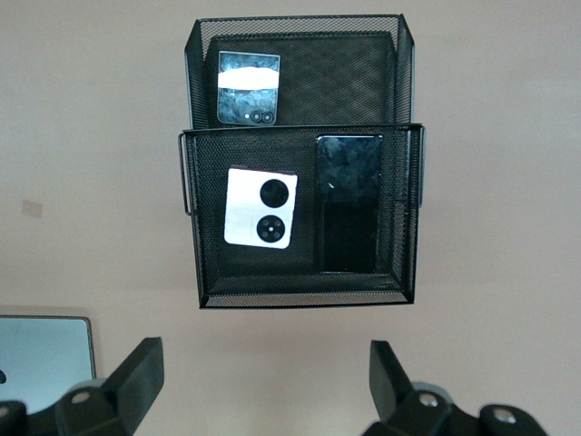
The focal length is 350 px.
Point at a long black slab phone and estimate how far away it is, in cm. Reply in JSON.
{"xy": [349, 203], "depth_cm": 43.1}
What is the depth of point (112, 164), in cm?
51.8
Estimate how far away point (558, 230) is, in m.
0.539
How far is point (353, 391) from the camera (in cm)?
59.2
